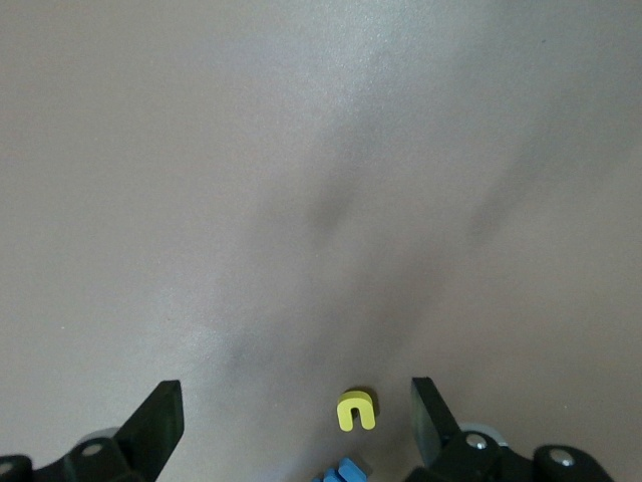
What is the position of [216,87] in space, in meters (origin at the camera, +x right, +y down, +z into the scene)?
(-0.060, -0.087, 0.217)

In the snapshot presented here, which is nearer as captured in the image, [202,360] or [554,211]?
[554,211]

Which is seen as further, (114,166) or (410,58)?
(114,166)

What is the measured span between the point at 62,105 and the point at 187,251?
0.111m

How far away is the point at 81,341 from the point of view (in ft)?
0.860

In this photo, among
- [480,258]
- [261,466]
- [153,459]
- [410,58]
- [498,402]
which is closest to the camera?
[153,459]

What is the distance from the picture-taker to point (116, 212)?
9.38 inches

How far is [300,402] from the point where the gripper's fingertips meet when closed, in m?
0.107

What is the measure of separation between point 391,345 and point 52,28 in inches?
10.65

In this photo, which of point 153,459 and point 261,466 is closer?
point 153,459

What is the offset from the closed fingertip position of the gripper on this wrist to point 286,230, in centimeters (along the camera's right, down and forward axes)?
(-1.1, -6.7, 6.9)

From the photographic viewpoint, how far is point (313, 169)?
0.732 ft

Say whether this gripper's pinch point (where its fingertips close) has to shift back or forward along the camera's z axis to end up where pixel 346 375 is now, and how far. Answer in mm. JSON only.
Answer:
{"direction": "forward", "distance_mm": 88}

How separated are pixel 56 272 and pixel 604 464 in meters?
0.380

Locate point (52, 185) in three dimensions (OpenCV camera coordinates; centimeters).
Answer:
(-16.7, -3.6, 23.8)

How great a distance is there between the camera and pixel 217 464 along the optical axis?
27.7cm

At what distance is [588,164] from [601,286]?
0.239 ft

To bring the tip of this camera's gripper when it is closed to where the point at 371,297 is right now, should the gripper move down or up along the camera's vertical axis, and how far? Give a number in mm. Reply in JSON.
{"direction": "up", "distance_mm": 26}

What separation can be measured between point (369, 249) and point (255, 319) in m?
0.086

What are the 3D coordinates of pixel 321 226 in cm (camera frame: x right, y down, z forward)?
(-0.1, -1.0, 23.0)

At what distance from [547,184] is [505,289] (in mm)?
65

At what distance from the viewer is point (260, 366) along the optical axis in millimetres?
256

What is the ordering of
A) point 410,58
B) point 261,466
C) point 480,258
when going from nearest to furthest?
point 410,58 → point 480,258 → point 261,466

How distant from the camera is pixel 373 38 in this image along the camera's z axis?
0.204 meters

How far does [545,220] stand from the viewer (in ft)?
0.720

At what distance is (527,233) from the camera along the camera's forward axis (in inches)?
8.73

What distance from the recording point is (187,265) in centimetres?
24.3
